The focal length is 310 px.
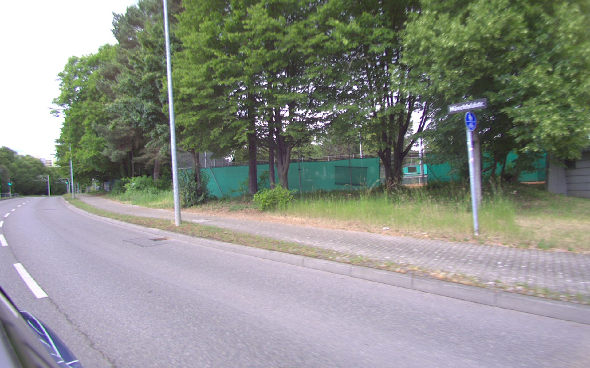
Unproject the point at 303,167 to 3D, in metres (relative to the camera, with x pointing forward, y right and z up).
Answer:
(18.35, 0.76, 0.91)

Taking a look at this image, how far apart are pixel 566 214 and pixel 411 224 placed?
4.19 meters

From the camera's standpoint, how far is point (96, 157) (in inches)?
1125

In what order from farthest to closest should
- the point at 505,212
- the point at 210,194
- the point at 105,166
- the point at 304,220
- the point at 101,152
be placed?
1. the point at 105,166
2. the point at 101,152
3. the point at 210,194
4. the point at 304,220
5. the point at 505,212

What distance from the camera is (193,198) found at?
1574cm

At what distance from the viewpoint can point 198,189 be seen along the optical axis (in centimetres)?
1599

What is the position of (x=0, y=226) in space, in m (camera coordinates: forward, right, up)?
(12.49, -11.81, -1.73)

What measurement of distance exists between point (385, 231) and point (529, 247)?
115 inches

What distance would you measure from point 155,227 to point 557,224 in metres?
11.1

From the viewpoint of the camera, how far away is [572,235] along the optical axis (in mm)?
5932

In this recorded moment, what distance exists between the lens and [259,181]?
60.6 ft

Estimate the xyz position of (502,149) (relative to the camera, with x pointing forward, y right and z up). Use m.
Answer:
(12.05, 8.35, 1.28)

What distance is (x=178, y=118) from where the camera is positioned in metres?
12.6

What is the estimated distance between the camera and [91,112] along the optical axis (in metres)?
28.6

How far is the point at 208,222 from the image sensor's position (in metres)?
10.9

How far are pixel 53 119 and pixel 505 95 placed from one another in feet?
124

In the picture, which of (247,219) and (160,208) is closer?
(247,219)

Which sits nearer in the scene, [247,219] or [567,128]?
[567,128]

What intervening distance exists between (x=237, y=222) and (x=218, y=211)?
11.8ft

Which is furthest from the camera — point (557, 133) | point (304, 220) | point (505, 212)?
point (304, 220)

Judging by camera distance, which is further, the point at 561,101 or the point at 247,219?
the point at 247,219

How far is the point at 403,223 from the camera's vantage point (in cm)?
799

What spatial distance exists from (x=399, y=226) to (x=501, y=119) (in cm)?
495
